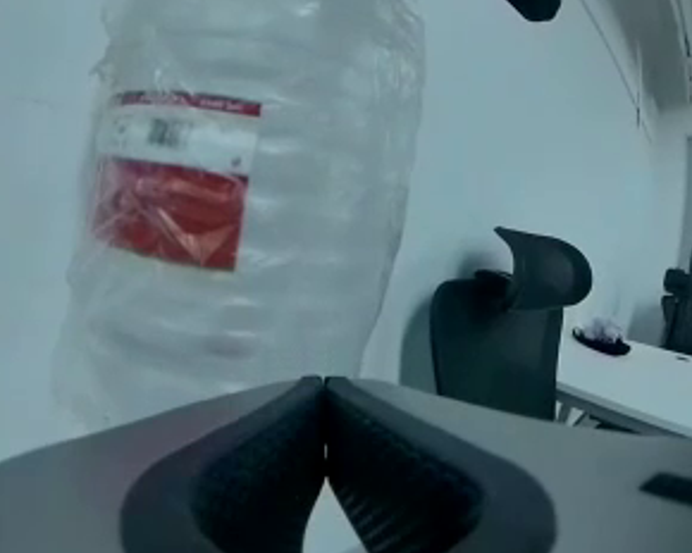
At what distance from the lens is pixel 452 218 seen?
0.68 metres

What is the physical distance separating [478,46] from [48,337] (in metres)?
0.87

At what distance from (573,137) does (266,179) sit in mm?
1293

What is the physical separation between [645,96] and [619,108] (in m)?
1.14

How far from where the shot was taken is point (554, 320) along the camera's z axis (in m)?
0.85

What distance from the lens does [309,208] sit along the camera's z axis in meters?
0.19

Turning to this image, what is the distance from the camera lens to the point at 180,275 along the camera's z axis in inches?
6.98

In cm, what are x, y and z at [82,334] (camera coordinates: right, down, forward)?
(-16.6, 4.4, 19.9)

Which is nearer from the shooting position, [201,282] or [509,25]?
[201,282]

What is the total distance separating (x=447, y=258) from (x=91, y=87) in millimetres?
641

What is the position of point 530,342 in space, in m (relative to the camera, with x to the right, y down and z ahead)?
(0.417, 0.159, 0.786)

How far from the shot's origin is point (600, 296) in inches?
66.00

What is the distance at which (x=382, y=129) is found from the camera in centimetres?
20.3

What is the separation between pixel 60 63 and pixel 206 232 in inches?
10.99

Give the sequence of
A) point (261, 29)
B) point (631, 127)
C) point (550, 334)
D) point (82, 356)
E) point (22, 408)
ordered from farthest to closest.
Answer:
point (631, 127) → point (550, 334) → point (22, 408) → point (82, 356) → point (261, 29)

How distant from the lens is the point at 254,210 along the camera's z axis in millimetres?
179

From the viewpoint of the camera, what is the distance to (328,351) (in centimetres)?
22.8

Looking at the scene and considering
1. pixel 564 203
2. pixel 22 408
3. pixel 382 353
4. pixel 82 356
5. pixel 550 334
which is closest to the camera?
pixel 82 356

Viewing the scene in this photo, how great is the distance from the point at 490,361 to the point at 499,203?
35.7 centimetres

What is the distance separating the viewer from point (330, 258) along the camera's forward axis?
0.21m

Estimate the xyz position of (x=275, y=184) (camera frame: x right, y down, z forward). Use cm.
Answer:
(-3.7, -4.7, 18.0)

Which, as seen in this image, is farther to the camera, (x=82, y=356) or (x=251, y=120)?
(x=82, y=356)
